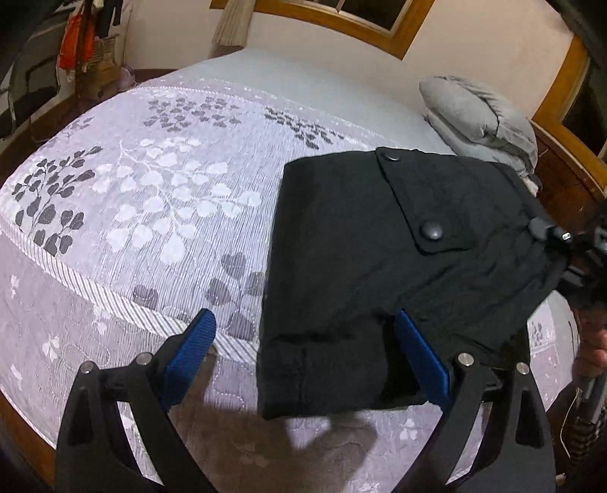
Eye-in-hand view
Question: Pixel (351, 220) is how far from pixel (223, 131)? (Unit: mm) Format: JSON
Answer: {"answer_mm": 272}

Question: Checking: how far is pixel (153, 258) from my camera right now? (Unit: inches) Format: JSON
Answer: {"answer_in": 6.2}

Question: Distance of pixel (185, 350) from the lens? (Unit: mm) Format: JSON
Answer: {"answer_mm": 80}

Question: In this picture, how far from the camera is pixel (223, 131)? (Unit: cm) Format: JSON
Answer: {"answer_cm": 31.5}

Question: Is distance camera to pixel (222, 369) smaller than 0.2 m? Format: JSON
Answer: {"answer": true}

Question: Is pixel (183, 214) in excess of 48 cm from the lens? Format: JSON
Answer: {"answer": false}

